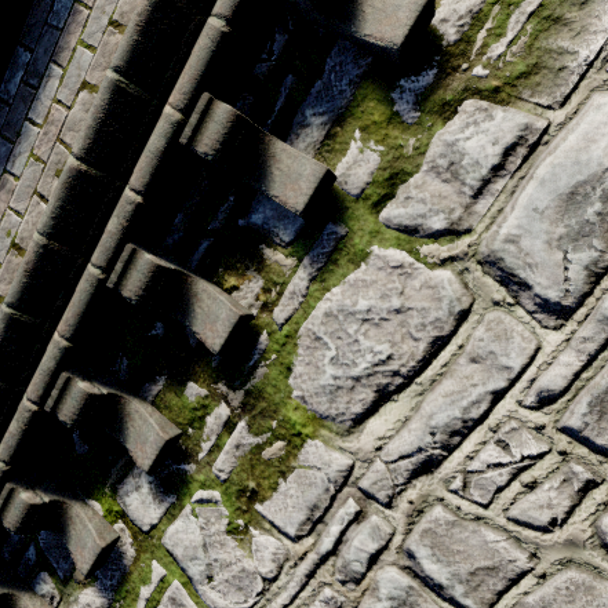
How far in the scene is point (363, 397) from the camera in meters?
2.67

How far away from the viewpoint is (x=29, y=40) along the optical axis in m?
2.70

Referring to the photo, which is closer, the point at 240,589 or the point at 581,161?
the point at 581,161

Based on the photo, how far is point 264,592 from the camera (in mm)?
2908

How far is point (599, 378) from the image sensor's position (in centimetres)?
233

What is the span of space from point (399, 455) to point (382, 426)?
19cm

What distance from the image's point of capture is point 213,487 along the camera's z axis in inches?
118

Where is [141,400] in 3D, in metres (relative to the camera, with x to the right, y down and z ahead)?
(-1.17, 0.69, 3.09)

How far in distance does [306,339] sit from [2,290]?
6.74 ft

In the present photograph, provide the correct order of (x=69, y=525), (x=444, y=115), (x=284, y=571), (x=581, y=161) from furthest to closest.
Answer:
(x=69, y=525) > (x=284, y=571) > (x=444, y=115) > (x=581, y=161)

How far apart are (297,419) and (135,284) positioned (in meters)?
1.32

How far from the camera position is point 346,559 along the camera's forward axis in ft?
8.99

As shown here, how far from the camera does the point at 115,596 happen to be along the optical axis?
3260mm

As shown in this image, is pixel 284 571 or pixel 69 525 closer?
pixel 284 571

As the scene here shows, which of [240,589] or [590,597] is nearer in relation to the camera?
[590,597]

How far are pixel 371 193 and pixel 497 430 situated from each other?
151 centimetres

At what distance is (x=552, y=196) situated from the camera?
2356mm

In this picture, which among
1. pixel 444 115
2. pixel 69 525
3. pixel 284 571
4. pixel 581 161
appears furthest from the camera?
pixel 69 525

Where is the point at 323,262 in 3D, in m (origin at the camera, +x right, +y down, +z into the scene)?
(0.11, -0.25, 2.71)

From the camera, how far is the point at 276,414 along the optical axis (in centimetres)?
283

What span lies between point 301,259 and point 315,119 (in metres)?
0.85

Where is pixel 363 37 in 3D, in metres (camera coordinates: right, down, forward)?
(0.32, -1.47, 2.48)

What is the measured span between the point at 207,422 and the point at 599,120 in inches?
111
